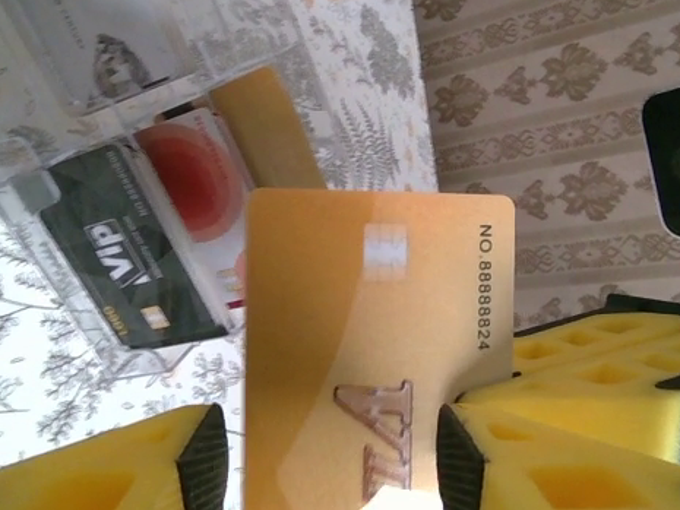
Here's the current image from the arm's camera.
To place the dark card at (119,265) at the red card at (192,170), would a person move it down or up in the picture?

up

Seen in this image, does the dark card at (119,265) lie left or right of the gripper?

left

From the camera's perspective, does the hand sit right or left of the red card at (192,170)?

right

